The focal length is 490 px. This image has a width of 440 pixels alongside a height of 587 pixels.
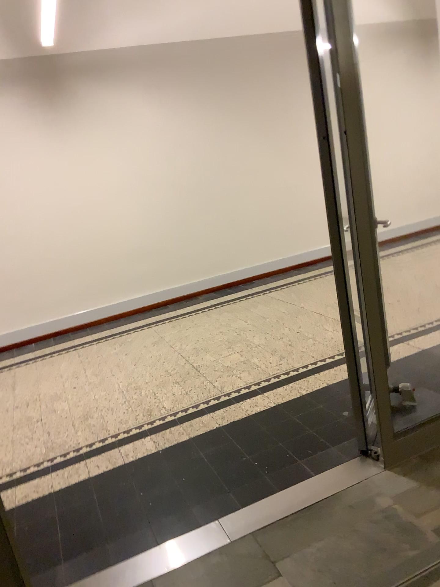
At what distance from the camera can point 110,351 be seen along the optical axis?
15.8 ft

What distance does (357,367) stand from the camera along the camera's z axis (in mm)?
2451

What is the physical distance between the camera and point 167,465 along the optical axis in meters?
2.68

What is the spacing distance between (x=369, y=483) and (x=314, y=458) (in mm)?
330

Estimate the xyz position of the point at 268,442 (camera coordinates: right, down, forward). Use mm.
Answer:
(273, 861, 2699)

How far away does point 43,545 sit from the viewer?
2230mm

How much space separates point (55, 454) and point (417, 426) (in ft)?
7.06

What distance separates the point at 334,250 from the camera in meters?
2.20

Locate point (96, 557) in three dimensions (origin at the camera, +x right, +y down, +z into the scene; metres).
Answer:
(-0.53, 1.17, 2.11)

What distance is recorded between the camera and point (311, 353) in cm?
380

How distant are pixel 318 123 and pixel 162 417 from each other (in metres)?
2.10

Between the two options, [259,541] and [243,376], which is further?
[243,376]

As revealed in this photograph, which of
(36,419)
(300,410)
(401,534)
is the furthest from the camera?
(36,419)

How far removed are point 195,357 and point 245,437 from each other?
1.44 meters

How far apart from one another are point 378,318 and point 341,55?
3.73 ft

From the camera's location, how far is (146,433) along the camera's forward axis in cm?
308

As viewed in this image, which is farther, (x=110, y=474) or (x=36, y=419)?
(x=36, y=419)

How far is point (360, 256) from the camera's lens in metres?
2.09

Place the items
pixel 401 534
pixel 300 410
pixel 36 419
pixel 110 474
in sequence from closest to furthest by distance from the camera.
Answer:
pixel 401 534, pixel 110 474, pixel 300 410, pixel 36 419

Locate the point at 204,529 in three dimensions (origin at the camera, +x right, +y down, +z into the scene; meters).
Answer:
(-0.07, 1.07, 2.15)

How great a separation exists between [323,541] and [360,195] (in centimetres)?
141

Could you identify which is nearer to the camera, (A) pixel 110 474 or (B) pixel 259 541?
(B) pixel 259 541

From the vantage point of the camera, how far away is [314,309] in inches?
188
